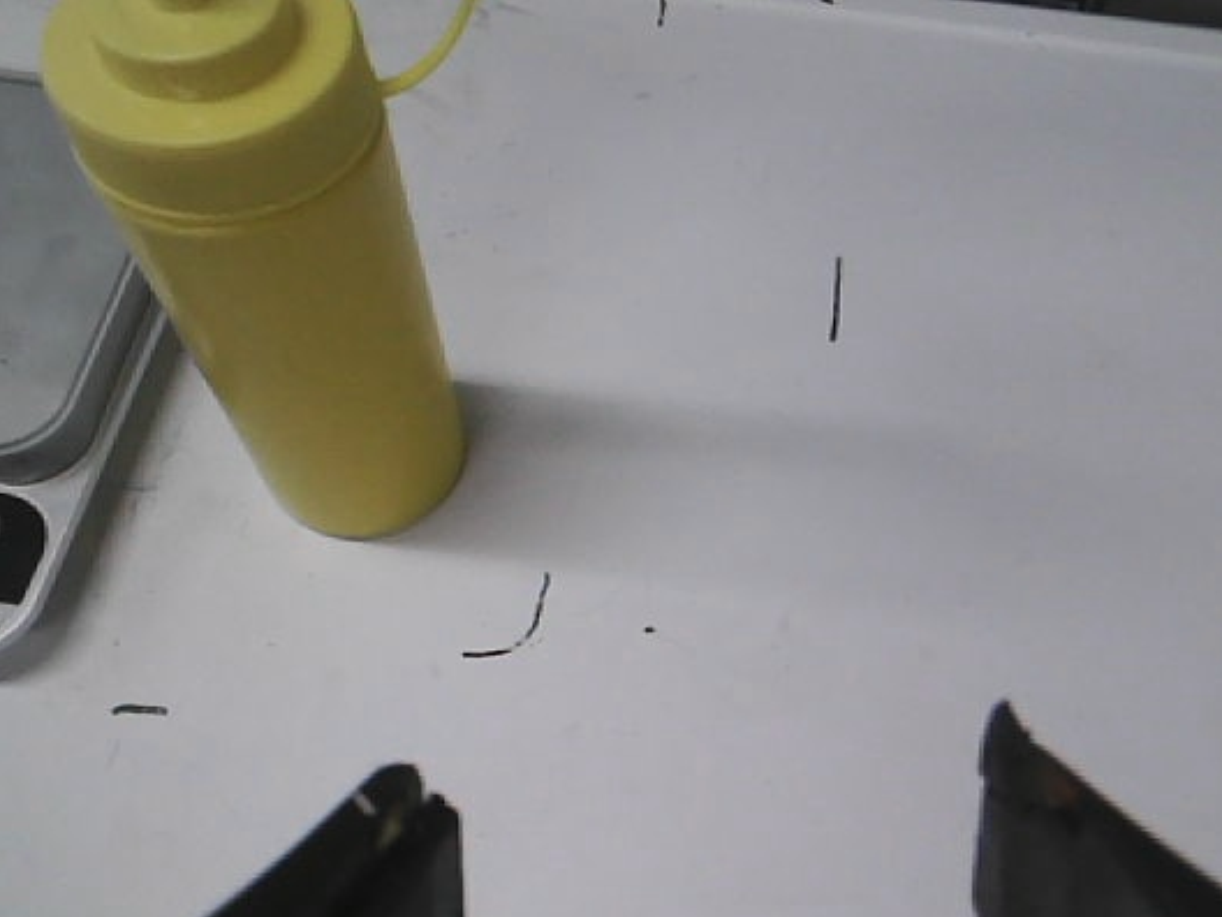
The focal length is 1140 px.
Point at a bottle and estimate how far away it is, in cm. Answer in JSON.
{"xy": [225, 119], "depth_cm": 21.9}
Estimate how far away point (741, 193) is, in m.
0.439
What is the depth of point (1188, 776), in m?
0.342
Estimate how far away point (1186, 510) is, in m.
0.384
